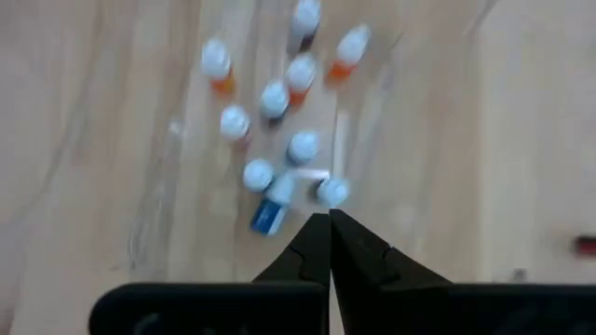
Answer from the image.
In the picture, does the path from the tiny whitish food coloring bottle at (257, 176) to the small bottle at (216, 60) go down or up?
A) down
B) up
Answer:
B
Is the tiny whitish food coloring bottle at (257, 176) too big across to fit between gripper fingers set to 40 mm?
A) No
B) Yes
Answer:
A
